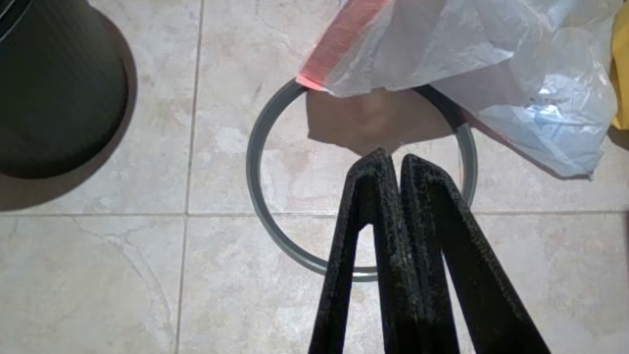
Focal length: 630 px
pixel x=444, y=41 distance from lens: 21.4 inches
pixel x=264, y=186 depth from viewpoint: 28.0 inches
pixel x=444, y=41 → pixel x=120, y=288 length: 16.7 inches
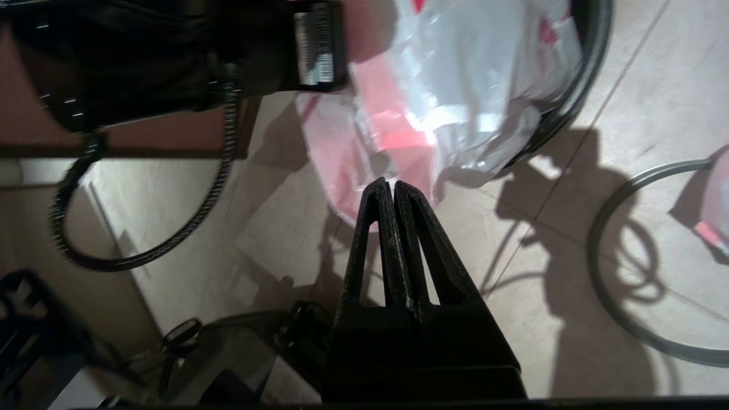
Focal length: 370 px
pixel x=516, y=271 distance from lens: 22.6 inches
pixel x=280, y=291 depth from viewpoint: 33.3 inches
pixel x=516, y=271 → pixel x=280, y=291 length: 20.5 inches
